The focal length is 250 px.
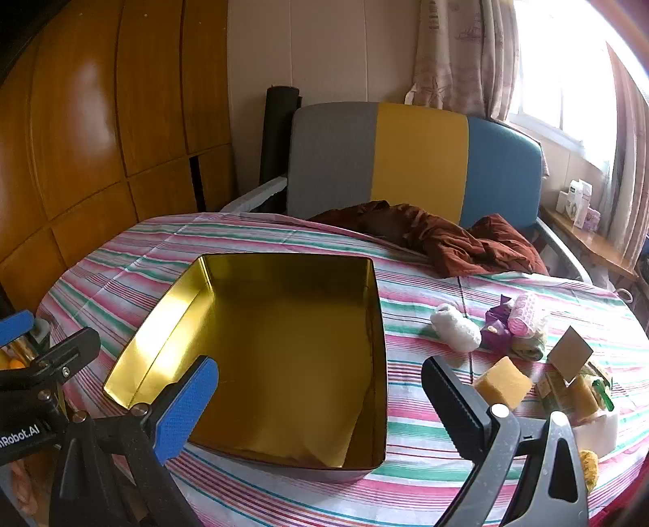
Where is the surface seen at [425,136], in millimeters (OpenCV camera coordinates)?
(418, -577, 787)

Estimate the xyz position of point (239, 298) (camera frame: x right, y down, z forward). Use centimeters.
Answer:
(-12.1, 2.3, 36.9)

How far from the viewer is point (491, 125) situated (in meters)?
0.679

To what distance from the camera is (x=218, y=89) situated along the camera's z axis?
1.012m

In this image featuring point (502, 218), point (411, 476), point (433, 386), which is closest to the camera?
point (433, 386)

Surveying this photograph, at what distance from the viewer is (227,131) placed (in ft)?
3.989

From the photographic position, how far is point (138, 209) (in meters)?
0.815

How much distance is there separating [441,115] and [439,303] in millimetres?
855

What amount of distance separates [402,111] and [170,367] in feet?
3.568

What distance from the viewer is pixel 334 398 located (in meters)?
0.238

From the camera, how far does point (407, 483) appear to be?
0.507 feet

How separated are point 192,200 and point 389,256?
1.093m

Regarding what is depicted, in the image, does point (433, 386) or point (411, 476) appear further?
point (411, 476)

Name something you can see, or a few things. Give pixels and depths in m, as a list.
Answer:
- gold tin (284, 345): 0.297 m

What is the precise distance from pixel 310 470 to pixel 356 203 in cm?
97.9

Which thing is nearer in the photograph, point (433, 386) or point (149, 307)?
point (433, 386)

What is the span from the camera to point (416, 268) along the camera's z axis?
0.422 m

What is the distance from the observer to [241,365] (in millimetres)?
271
